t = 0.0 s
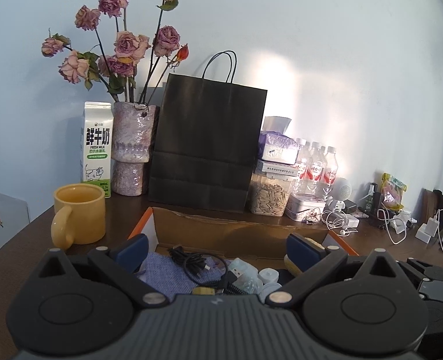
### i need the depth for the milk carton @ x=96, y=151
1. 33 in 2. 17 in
2

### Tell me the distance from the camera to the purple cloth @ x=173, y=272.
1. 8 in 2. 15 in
1

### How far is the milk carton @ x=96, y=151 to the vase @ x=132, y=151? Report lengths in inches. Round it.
4 in

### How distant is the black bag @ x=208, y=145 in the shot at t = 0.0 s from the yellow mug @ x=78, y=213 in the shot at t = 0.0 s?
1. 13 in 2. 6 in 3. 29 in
1

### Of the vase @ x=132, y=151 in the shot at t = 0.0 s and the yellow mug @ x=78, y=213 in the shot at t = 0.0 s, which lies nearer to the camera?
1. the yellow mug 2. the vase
1

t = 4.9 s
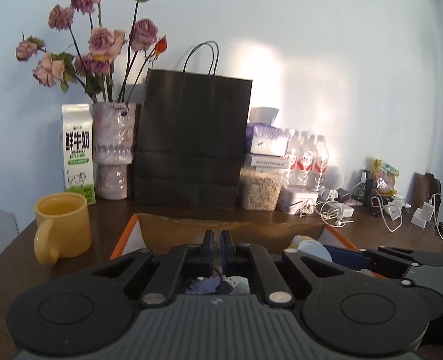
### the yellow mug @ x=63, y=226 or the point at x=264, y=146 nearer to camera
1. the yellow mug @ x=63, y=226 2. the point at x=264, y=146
1

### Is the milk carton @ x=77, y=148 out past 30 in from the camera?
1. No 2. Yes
1

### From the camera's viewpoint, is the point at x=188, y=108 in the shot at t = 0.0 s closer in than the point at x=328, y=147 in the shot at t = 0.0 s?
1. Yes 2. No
1

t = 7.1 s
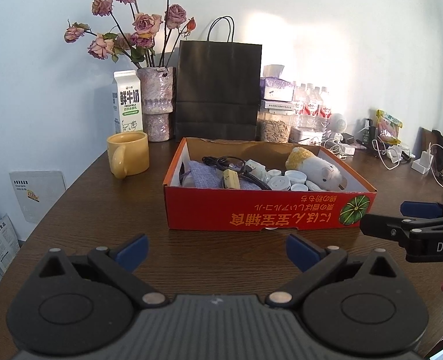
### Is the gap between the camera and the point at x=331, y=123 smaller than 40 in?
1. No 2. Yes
2

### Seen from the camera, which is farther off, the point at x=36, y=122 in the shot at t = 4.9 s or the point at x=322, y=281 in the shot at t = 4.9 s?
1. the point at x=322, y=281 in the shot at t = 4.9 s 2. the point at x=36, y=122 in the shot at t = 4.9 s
2

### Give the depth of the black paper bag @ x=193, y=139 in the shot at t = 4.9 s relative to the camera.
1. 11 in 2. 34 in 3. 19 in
3

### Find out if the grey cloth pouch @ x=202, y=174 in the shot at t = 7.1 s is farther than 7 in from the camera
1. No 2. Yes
2

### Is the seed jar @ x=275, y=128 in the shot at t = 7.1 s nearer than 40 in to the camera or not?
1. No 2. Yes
2

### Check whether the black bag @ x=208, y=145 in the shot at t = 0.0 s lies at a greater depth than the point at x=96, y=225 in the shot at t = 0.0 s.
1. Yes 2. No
1

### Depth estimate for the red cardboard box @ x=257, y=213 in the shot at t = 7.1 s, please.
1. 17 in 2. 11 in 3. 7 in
2

